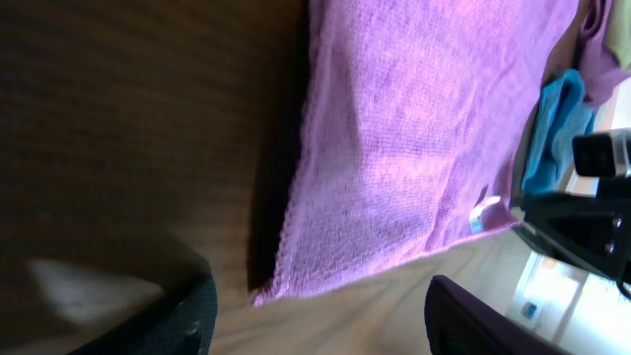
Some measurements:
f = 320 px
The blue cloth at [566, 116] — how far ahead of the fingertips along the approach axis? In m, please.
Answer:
Approx. 0.306 m.
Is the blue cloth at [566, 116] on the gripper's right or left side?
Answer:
Looks like right.
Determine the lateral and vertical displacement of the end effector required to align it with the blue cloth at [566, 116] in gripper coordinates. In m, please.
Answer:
The gripper should go 0.299 m to the right and 0.029 m down.
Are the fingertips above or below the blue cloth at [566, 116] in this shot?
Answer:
In the shot, the fingertips are below the blue cloth at [566, 116].
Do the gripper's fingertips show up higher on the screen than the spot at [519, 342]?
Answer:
Yes.
